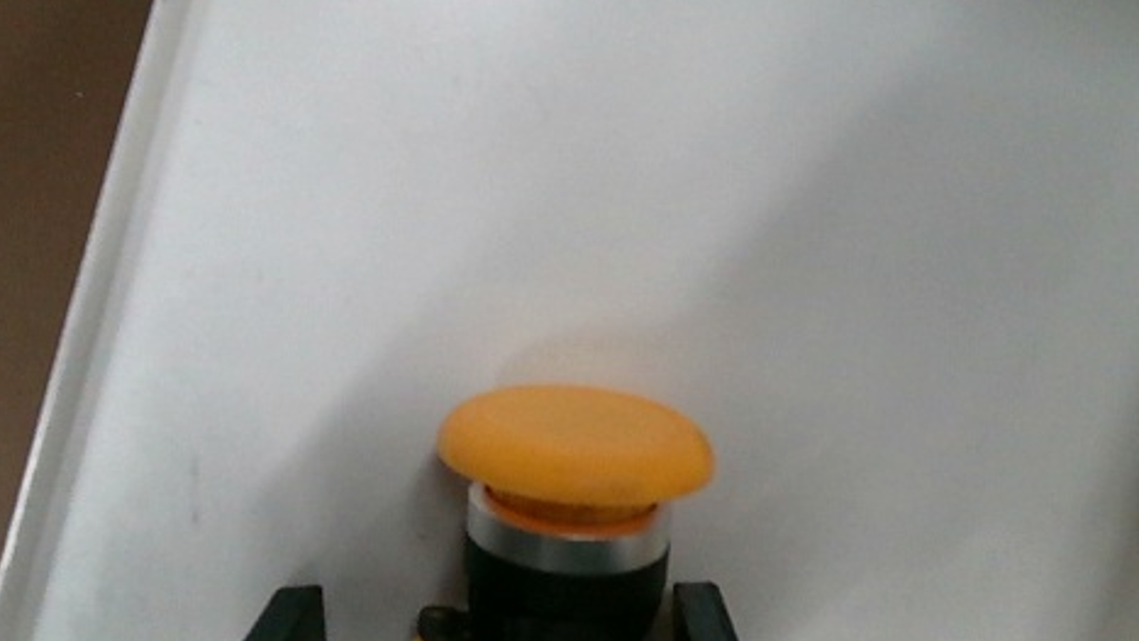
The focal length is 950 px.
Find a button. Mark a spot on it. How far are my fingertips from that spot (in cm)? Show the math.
Where the fingertips would meet: pixel (497, 625), depth ~ 16.4 cm
Button: pixel (574, 444), depth ~ 12.3 cm
Forward = object depth - fingertip depth = 12.3 - 16.4 = -4.1 cm
Right of the fingertips ~ 1.3 cm
Down from the fingertips ~ -3.9 cm
Total distance = sqrt(forward**2 + right**2 + down**2) = sqrt((-4.1)**2 + 1.3**2 + (-3.9)**2) = 5.8 cm
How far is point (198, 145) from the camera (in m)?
0.142
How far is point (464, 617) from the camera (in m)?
0.137
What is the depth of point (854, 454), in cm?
15.4
